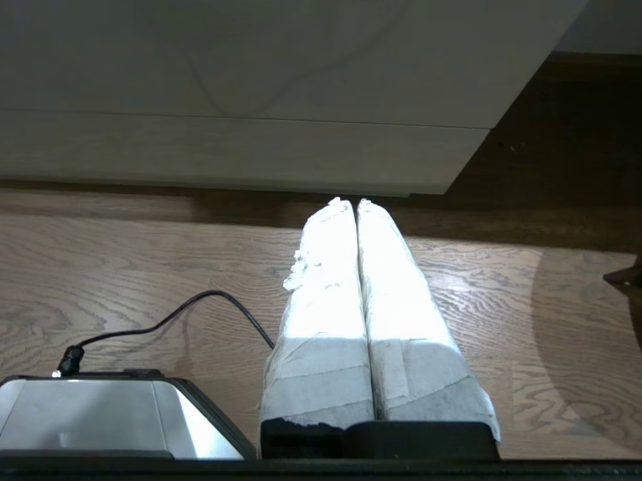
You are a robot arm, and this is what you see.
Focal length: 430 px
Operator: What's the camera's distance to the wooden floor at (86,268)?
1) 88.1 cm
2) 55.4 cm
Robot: 1) 88.1 cm
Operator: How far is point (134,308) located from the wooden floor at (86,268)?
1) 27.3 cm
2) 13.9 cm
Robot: 2) 13.9 cm
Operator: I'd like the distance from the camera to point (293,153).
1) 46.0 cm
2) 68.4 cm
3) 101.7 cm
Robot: 2) 68.4 cm
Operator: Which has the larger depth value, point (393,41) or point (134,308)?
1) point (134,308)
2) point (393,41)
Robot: 1) point (134,308)
